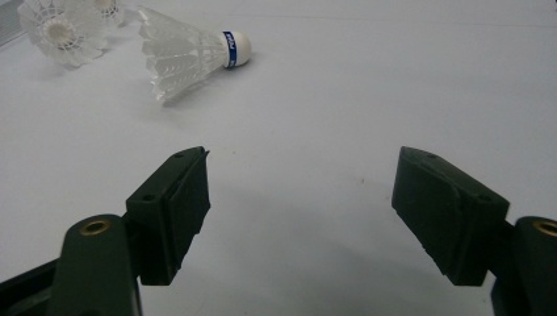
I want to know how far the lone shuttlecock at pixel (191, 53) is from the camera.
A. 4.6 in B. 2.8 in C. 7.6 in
C
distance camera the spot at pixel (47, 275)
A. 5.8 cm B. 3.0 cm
A
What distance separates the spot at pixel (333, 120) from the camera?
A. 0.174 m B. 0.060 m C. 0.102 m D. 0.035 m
A
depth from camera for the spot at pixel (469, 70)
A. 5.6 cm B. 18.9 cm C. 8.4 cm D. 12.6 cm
B
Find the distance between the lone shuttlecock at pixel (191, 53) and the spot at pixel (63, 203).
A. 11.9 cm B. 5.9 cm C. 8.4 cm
A
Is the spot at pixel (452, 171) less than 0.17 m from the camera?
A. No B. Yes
B
